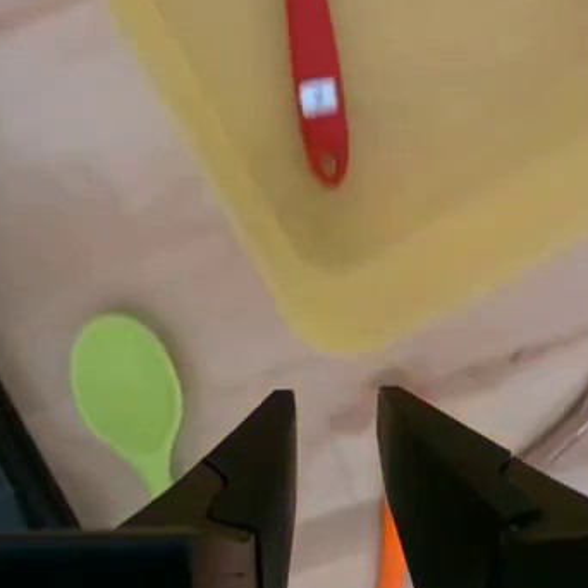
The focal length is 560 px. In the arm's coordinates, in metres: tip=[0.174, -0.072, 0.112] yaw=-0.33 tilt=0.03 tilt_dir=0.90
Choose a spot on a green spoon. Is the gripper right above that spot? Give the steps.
Green spoon: at (126, 387)
Where the gripper would land: (302, 264)
Offset right in the image ≈ -0.076 m
Offset up in the image ≈ -0.052 m
Image right, in the arm's axes = (cos(yaw), sin(yaw)) = (cos(-0.33), sin(-0.33)) = (0.946, -0.324)
Image up, in the arm's axes = (-sin(yaw), cos(yaw)) = (0.324, 0.946)
Move = offset right * image right + offset up * image up = -0.076 * (0.946, -0.324) + (-0.052) * (0.324, 0.946) = (-0.089, -0.025) m
Goal = tip + move = (0.174, -0.072) + (-0.089, -0.025) = (0.085, -0.097) m
Length of the move = sqrt((-0.089)^2 + (-0.025)^2) = 0.092 m
Lined up (within 0.02 m)? 0.092 >= 0.02, so no
